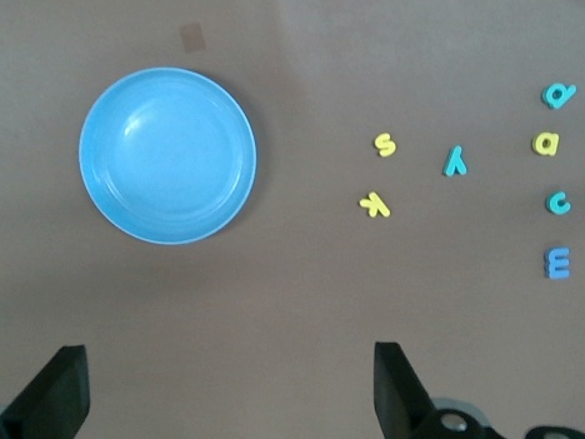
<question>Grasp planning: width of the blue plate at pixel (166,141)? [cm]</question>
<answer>about 19.7 cm</answer>
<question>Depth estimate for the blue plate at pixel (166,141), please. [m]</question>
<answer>about 0.556 m</answer>
